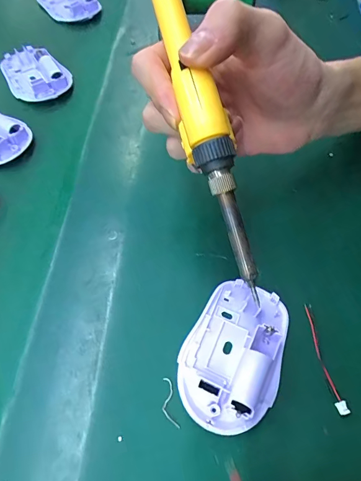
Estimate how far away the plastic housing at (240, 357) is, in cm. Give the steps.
Endpoints: (233, 280), (233, 436)
Physical span ≈ 10.0 cm
Span in the image = 436 - 280 = 156 px
Focal length ≈ 350 px
Depth = focal length · physical span / span in the image = 350 · 10.0 / 156 = 22.4 cm
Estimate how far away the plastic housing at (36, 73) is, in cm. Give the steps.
Endpoints: (2, 73), (71, 73)
Physical span ≈ 7.3 cm
Span in the image = 71 - 2 = 69 px
Depth = focal length · physical span / span in the image = 350 · 7.3 / 69 = 37.0 cm
